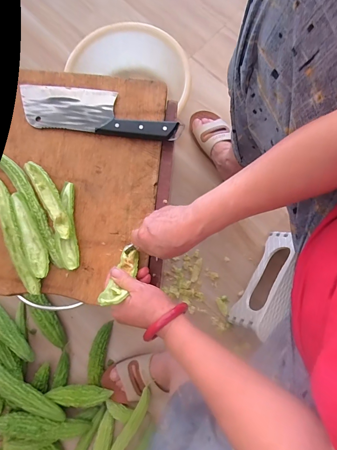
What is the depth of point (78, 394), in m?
0.584
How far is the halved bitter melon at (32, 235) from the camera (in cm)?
44.8
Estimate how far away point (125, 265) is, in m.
0.374
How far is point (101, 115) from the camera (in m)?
0.467
